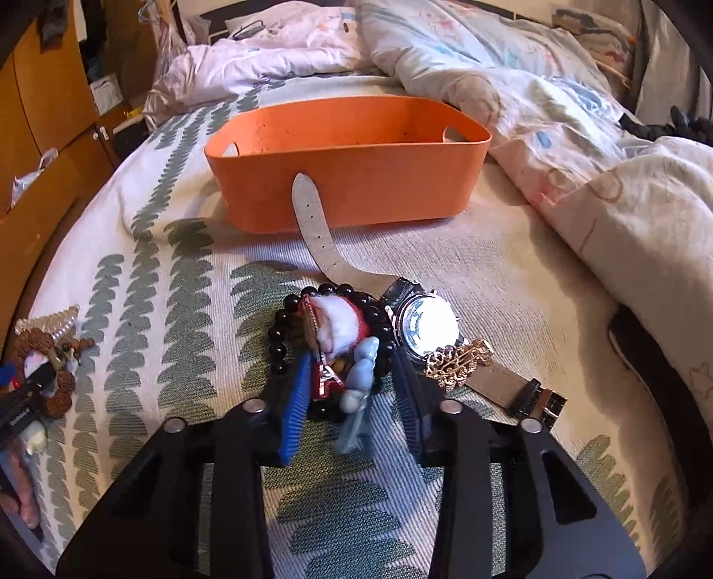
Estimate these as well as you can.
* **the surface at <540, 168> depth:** 177 millimetres
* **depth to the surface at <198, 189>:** 262 millimetres
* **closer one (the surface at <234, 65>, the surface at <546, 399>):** the surface at <546, 399>
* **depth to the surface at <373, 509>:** 83 millimetres
